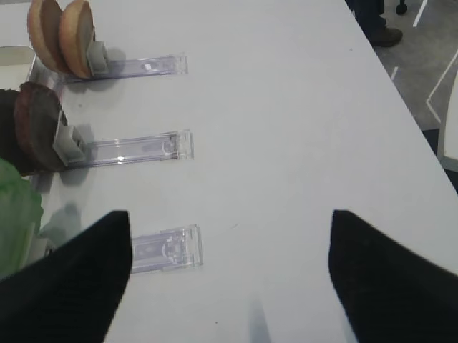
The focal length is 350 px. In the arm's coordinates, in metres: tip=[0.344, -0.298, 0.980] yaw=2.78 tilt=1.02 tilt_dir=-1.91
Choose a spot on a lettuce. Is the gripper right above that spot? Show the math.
Lettuce: at (14, 215)
Where the gripper would land: (236, 337)
Offset right in the image ≈ -0.149 m
Offset up in the image ≈ 0.061 m
Image right, in the arm's axes = (cos(yaw), sin(yaw)) = (cos(2.78), sin(2.78)) = (-0.935, 0.354)
Image up, in the arm's axes = (-sin(yaw), cos(yaw)) = (-0.354, -0.935)
Move = offset right × image right + offset up × image up = -0.149 × (-0.935, 0.354) + 0.061 × (-0.354, -0.935) = (0.118, -0.110) m
Target = tip + move = (0.344, -0.298) + (0.118, -0.110) = (0.462, -0.408) m
Distance to move = √(0.118² + (-0.110)²) = 0.161 m
Lined up (within 0.02 m)? 0.161 ≥ 0.02, so no
